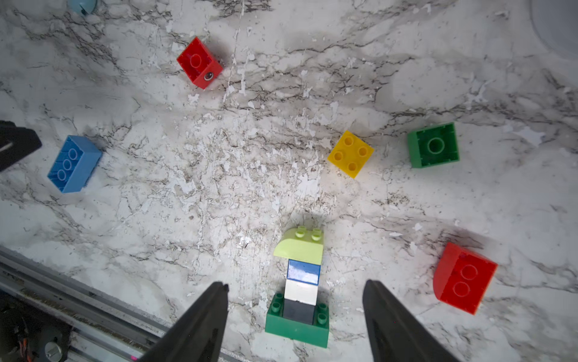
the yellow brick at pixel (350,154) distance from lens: 19.2 cm
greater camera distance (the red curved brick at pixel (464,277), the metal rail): The metal rail
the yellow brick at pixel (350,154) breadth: 3.2 cm
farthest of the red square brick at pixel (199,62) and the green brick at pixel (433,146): The red square brick
